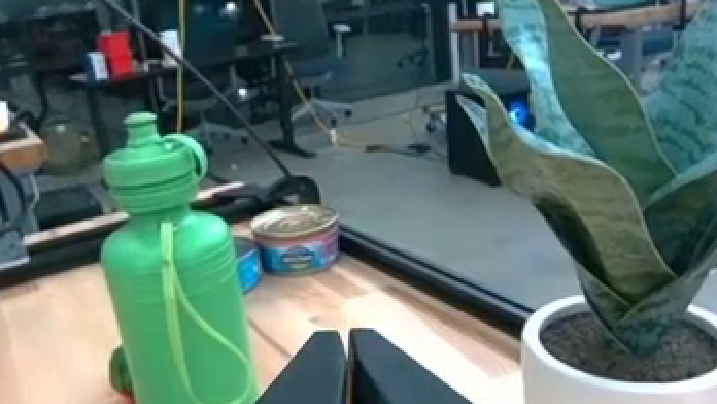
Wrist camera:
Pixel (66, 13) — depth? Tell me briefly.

The distance from the camera to pixel (66, 13) is 435 centimeters.

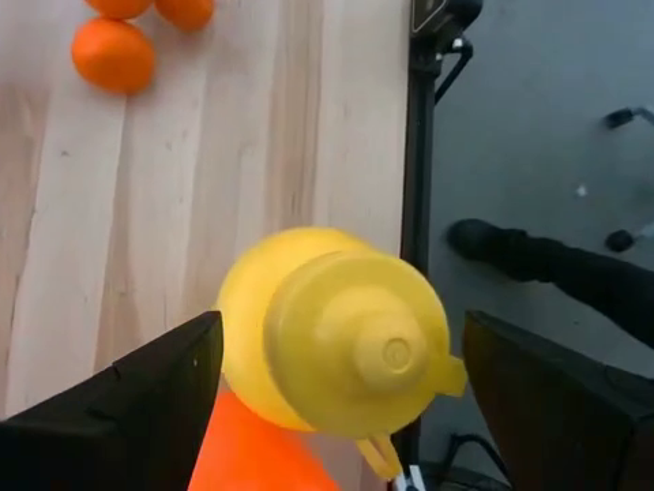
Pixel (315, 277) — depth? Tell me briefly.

The distance from the camera to pixel (315, 277) is 11 centimeters.

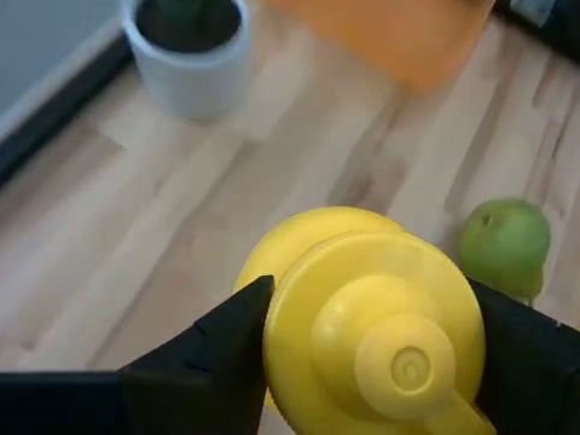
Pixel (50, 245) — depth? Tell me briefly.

The distance from the camera to pixel (50, 245) is 32 centimeters.

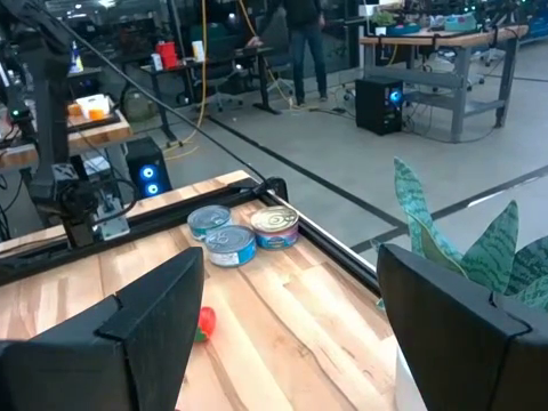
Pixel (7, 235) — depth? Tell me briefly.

The distance from the camera to pixel (7, 235) is 164 centimeters.

